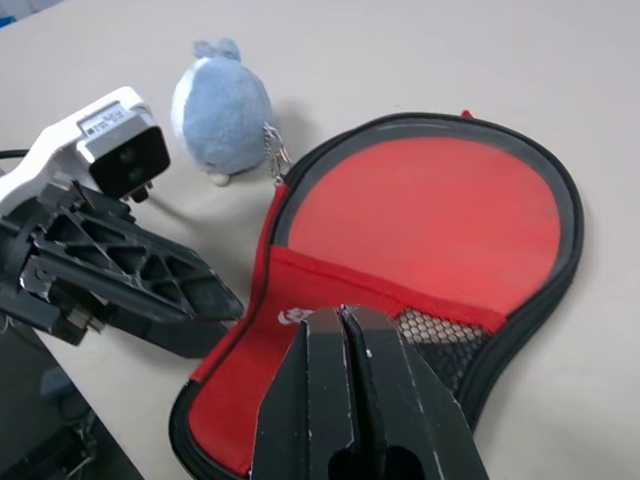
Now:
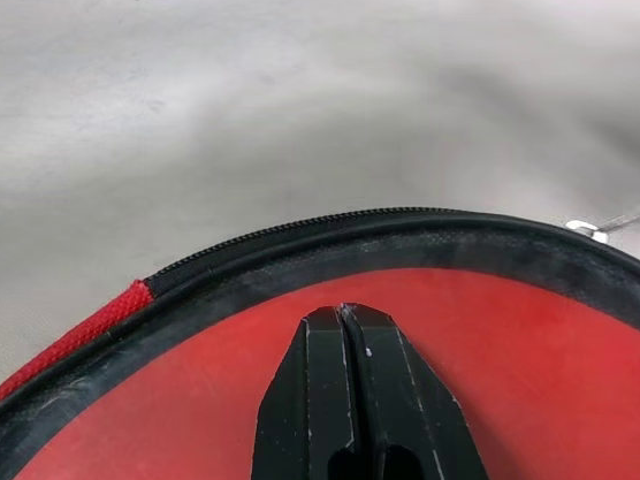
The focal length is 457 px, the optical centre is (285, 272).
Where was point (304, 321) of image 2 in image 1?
on the gripper
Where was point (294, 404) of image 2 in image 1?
on the gripper
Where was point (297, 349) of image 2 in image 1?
on the gripper
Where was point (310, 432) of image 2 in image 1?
on the gripper
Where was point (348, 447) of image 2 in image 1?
on the gripper
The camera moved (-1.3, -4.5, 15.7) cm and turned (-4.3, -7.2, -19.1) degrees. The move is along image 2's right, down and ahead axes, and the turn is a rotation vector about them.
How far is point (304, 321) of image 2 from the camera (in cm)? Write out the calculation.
In image 1: it moves with the camera, so can't triangulate
Depth by eye: about 9.3 cm
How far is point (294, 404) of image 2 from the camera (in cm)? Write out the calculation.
In image 1: it moves with the camera, so can't triangulate
Depth by eye: about 6.9 cm
